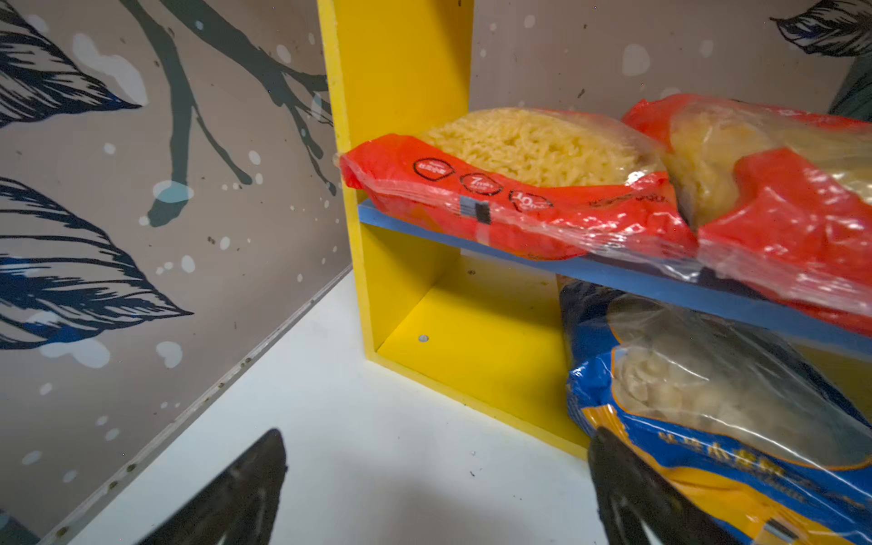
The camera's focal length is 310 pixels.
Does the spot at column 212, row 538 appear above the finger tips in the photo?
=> No.
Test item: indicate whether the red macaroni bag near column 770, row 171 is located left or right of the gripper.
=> Right.
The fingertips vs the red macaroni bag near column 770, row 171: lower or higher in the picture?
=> Lower.
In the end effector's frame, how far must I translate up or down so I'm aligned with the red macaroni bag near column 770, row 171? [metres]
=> Up 0.069 m.
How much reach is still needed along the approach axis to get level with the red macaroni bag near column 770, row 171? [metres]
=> 0.039 m.
